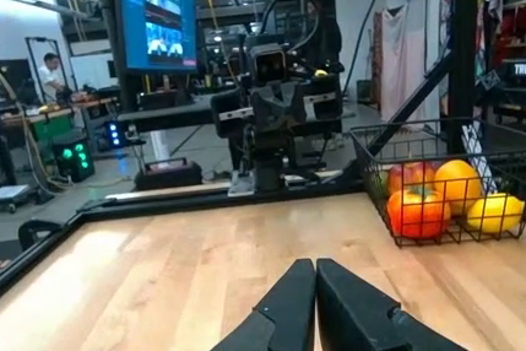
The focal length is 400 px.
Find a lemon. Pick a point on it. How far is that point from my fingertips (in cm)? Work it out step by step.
Where the fingertips would meet: at (317, 283), depth ≈ 11.0 cm
Lemon: at (495, 210), depth ≈ 51.7 cm
Ahead = object depth − fingertip depth = 51.7 − 11.0 = 40.7 cm
Right of the fingertips ≈ 27.2 cm
Down from the fingertips ≈ -2.4 cm
Distance = √(ahead² + right² + down²) = √(40.7² + 27.2² + (-2.4)²) = 49.0 cm
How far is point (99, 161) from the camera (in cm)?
555.6
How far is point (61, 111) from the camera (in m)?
4.650
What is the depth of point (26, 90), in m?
4.510
